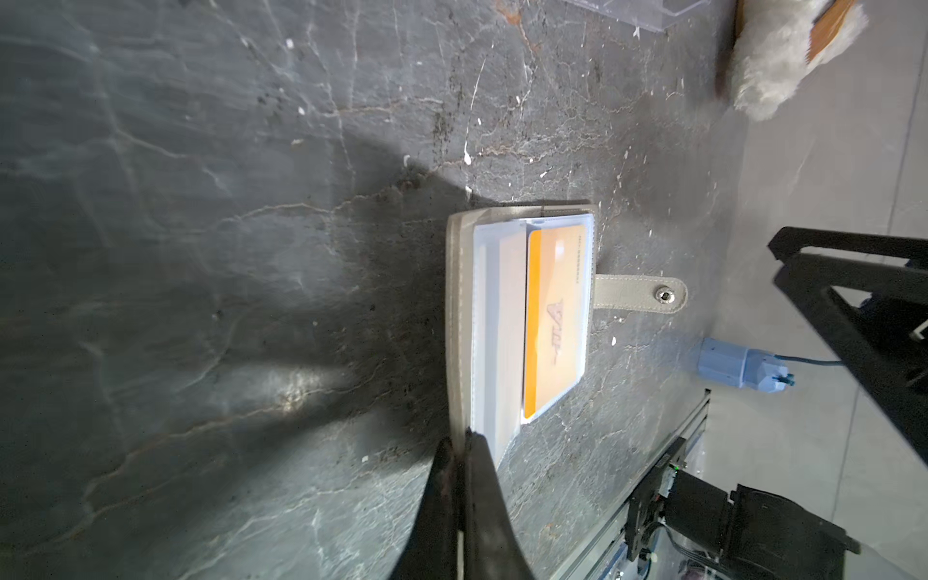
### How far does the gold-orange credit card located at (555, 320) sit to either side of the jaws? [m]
right 0.046

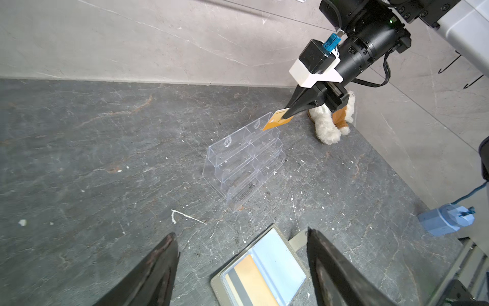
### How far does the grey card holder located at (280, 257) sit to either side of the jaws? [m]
right 0.069

